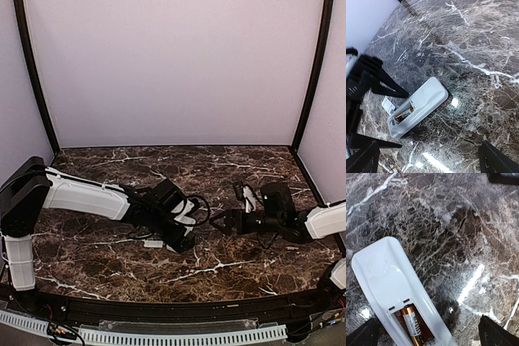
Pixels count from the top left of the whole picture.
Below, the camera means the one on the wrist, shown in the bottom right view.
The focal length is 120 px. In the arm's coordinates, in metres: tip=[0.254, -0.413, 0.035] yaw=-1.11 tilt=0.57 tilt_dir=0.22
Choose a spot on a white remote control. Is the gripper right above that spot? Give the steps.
White remote control: at (386, 281)
Where the gripper would land: (428, 325)
Gap right in the image ≈ -0.034 m
Gap up in the image ≈ 0.037 m
Image right, in the arm's axes = (cos(yaw), sin(yaw)) = (cos(-1.11), sin(-1.11)) = (0.445, -0.896)
Image up, in the arm's axes = (-sin(yaw), cos(yaw)) = (0.896, 0.445)
Move = gap right × image right + gap up × image up = -0.034 × (0.445, -0.896) + 0.037 × (0.896, 0.445) = (0.018, 0.047) m
New position = tip + move = (0.254, -0.413) + (0.018, 0.047) = (0.272, -0.366) m
Length of the move = √(0.018² + 0.047²) = 0.050 m
Lined up (within 0.02 m)? 0.050 ≥ 0.02, so no
